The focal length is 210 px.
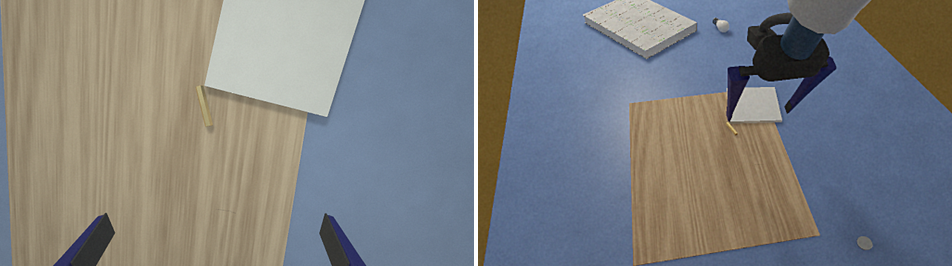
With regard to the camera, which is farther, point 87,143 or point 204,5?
point 87,143

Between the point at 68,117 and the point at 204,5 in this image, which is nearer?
the point at 204,5

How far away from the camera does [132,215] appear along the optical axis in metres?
0.188

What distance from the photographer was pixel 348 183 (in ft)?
0.551

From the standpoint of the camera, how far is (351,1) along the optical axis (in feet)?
0.472

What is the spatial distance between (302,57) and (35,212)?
27.8cm

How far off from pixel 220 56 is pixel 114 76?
0.092 m

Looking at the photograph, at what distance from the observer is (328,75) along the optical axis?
15.2cm

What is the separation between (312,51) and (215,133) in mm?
97

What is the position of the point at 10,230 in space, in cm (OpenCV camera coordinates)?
(-22.2, 9.6, 20.3)

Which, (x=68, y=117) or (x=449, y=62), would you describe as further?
(x=68, y=117)

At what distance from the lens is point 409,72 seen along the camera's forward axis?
0.502 feet

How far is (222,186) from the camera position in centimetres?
17.7

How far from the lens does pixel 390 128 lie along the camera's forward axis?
159 millimetres

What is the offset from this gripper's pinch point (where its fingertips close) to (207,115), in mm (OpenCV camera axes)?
(-14, -55, 69)

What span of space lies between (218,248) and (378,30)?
8.57 inches

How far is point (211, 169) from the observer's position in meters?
0.175

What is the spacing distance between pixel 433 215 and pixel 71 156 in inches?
12.18

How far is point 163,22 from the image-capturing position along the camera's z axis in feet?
0.536

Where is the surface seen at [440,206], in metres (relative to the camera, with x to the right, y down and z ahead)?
(0.160, 0.058, 0.163)

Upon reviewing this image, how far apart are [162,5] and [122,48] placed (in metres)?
0.048

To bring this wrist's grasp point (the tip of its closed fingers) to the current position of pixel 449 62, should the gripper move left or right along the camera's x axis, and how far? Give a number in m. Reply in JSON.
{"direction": "right", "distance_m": 0.163}

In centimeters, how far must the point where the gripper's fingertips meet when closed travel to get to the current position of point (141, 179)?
11.5

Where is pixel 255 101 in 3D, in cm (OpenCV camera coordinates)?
(1.5, -2.6, 16.5)
